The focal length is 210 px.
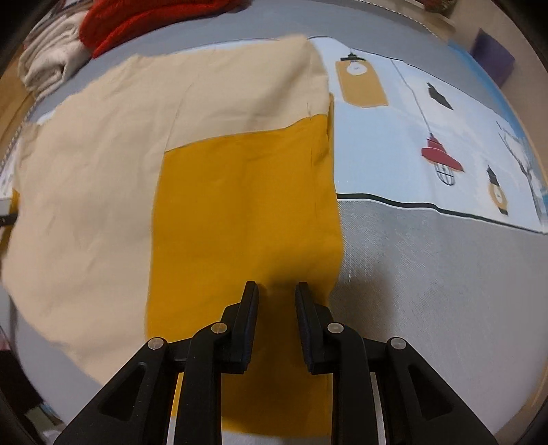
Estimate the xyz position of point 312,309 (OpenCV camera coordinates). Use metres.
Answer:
(0.017, 0.035, 0.090)

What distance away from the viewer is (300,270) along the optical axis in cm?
12.7

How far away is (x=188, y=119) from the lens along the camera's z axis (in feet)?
0.593

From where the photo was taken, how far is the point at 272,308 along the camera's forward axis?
121 mm

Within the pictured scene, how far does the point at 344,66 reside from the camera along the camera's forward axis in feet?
0.723

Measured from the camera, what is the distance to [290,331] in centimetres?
11.8

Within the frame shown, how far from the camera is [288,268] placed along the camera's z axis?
0.128 m

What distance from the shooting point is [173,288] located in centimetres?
12.8

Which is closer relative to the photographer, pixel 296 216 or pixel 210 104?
pixel 296 216

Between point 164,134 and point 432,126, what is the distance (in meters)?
0.324

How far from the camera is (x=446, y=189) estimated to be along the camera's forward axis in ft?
0.556

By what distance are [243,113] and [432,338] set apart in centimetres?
26.9

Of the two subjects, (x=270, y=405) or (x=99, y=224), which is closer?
(x=270, y=405)

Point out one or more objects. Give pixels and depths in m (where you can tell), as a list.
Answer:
- red blanket (144, 20)
- mustard panel (247, 212): 0.142 m

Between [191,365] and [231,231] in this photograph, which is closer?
[191,365]

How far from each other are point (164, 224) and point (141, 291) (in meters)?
0.055

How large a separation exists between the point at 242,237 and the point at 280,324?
0.060m

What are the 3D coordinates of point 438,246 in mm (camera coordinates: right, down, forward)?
(153, 13, 153)
